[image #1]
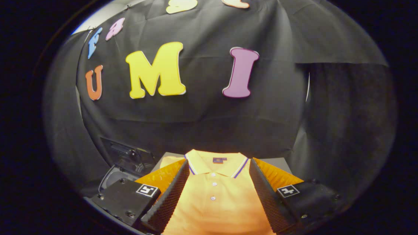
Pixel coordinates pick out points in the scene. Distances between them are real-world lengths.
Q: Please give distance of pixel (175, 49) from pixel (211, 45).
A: Around 0.175 metres.
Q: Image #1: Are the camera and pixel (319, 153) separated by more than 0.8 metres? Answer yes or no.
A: no
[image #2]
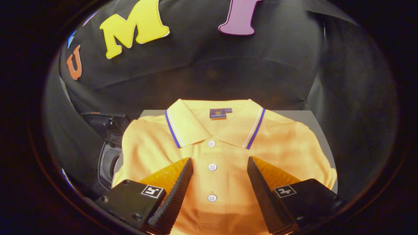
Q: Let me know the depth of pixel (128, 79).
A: Estimated at 0.497 metres.
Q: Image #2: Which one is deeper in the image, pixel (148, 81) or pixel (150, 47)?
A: That's pixel (148, 81).
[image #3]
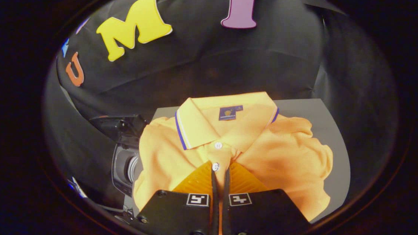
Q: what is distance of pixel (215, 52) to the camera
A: 0.426 metres.
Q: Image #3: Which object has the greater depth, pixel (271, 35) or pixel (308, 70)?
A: The farther one is pixel (308, 70).
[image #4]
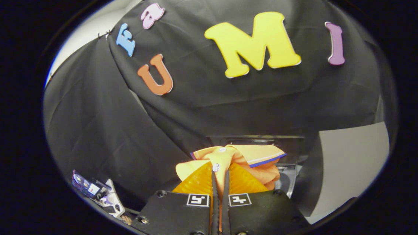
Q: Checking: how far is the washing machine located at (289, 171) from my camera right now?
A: Estimated at 0.352 metres.
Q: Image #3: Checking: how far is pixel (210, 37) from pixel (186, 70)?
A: It comes to 0.203 metres.
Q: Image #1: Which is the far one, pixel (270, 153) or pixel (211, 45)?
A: Pixel (270, 153) lies farther out.
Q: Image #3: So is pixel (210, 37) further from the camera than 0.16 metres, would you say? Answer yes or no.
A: yes
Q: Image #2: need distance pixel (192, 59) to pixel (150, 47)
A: Roughly 0.205 metres.
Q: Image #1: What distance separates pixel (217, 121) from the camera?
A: Estimated at 0.639 metres.
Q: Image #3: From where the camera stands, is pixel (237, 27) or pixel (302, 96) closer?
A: Pixel (237, 27) is in front.
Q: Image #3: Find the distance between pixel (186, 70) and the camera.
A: Estimated at 0.499 metres.
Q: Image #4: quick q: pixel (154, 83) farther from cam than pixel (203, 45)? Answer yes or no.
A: yes
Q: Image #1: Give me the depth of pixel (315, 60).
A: Somewhere near 0.306 metres.
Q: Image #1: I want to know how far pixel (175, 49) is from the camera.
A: 0.473 metres, roughly.
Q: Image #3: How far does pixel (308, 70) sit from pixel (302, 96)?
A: It's about 0.214 metres.
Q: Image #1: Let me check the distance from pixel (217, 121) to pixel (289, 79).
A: It comes to 0.451 metres.
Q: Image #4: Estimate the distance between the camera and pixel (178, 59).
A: About 0.559 metres.
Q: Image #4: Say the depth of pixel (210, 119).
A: That's 0.837 metres.
